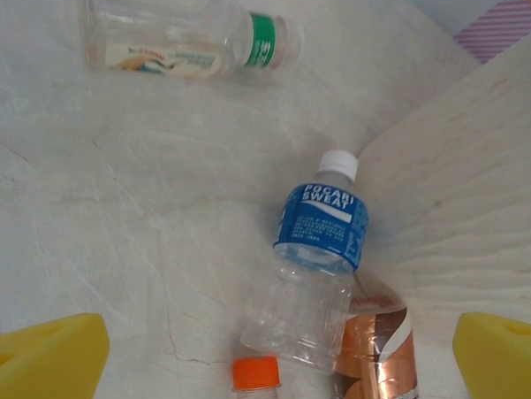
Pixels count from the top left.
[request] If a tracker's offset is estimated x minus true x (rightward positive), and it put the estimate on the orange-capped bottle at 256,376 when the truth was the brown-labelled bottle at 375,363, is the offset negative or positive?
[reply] negative
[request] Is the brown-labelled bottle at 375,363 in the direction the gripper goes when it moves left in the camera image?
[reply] no
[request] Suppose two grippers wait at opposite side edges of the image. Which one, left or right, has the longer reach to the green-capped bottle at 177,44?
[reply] right
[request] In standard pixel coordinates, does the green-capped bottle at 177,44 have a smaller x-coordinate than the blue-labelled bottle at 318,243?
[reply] yes
